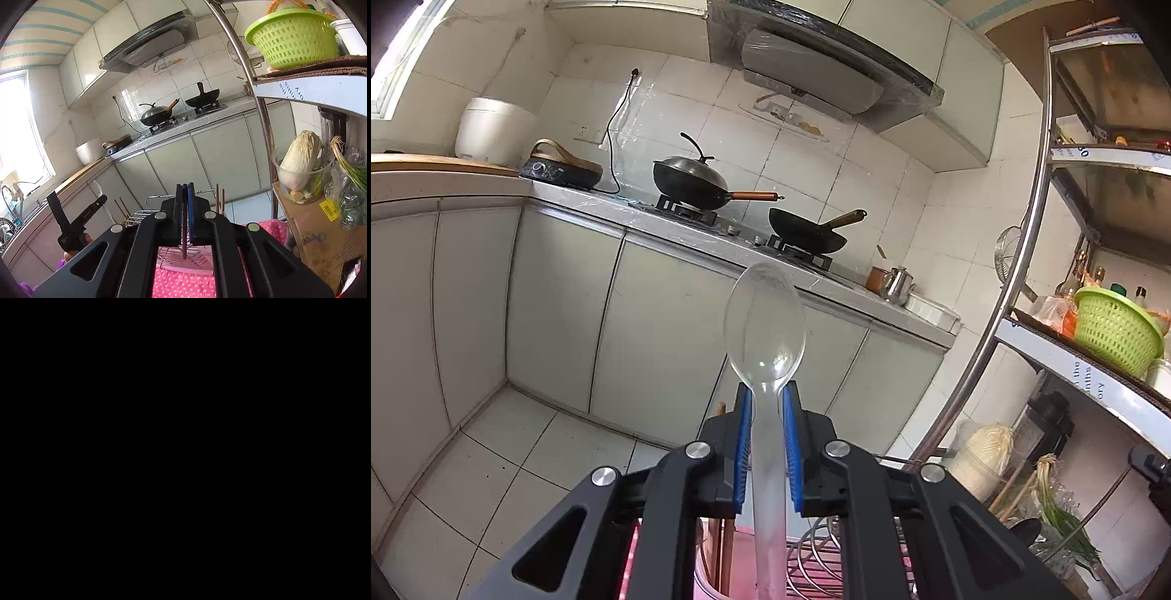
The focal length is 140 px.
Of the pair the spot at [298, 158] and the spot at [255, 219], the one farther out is the spot at [255, 219].
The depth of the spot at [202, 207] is 9 centimetres.
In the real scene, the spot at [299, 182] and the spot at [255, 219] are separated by 74 centimetres, point to point.
